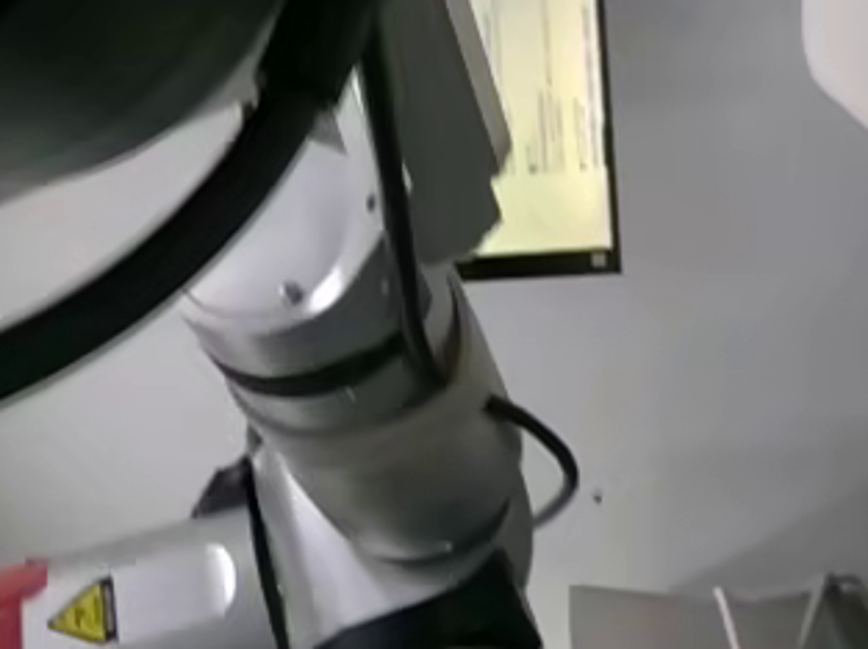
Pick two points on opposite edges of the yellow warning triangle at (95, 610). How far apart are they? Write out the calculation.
True size ≈ 2.0 cm
Edges: (62, 610), (115, 610)
Apparent size = 115 − 62 = 53 px
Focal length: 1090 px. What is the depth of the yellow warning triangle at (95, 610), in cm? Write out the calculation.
Distance = focal length × true size / apparent size = 1090 × 2.0 / 53 = 41.1 cm
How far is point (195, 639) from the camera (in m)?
0.392
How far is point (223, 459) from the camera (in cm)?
284.6
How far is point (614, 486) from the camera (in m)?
2.794
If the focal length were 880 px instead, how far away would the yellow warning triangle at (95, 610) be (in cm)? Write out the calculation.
Distance = focal length × true size / apparent size = 880 × 2.0 / 53 = 33.2 cm
